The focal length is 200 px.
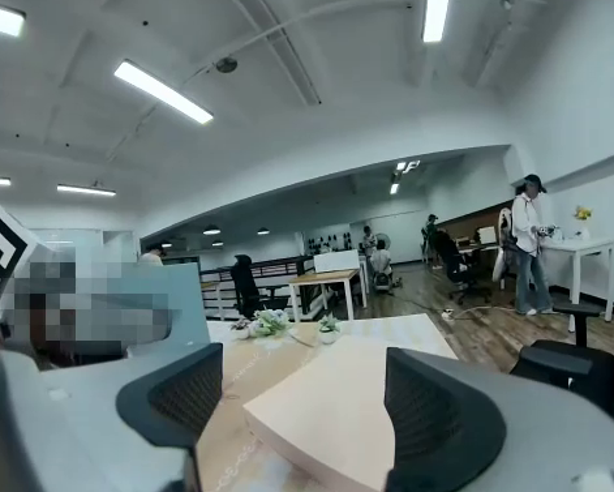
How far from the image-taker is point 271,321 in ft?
2.340

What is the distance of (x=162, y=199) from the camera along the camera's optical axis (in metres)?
4.039

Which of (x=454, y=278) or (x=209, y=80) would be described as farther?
(x=454, y=278)

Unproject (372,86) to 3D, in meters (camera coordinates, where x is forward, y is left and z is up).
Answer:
(2.452, -0.995, 2.402)

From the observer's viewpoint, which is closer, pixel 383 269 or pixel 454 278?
pixel 454 278

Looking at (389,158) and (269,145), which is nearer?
(389,158)

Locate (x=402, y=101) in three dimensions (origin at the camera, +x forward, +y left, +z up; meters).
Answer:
(2.330, -1.375, 2.082)

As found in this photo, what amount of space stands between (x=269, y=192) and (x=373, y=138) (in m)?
1.762

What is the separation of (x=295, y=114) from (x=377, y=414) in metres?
3.544

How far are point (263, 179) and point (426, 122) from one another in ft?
8.406

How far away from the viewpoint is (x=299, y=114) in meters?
2.829

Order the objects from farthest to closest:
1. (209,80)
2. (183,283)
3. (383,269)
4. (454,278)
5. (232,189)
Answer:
(383,269)
(232,189)
(454,278)
(209,80)
(183,283)

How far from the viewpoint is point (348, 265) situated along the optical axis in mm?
2486

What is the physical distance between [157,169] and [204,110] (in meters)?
3.203

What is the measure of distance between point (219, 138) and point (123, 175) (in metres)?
2.884

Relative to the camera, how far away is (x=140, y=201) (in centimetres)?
444.3

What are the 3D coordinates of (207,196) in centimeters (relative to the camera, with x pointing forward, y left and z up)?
(349.6, 190.2, 96.7)

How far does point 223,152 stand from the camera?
3.331m

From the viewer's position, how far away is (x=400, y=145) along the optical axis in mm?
2373

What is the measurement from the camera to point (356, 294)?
11.718ft

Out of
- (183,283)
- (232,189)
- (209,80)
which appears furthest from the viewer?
(232,189)

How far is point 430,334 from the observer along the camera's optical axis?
1.650 ft

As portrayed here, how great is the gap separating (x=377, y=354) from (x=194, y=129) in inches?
164.32
